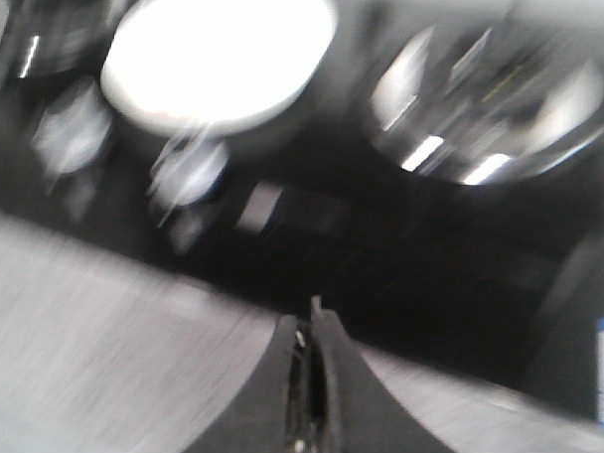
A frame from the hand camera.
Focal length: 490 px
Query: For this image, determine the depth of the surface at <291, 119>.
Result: about 15.9 inches
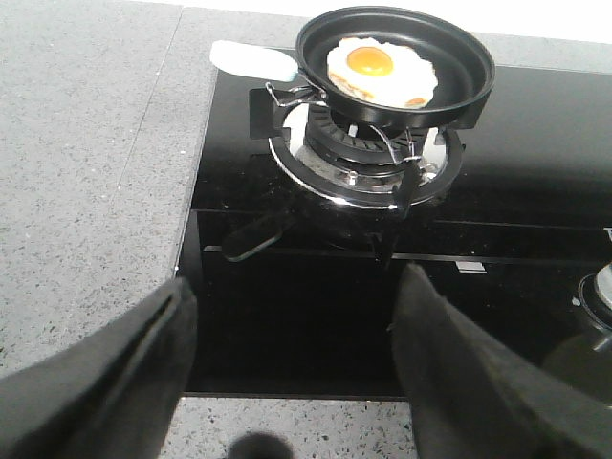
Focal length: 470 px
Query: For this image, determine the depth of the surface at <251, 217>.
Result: about 14.3 inches
